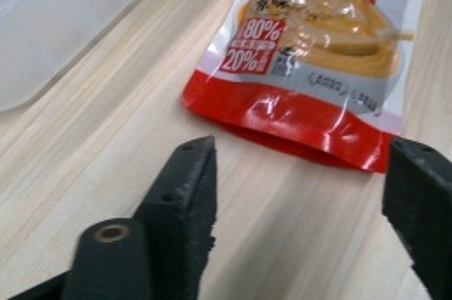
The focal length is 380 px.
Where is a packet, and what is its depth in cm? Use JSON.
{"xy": [297, 77], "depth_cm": 15.1}
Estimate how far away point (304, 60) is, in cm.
15.4
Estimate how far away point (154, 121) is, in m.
0.161
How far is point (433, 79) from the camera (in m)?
0.182
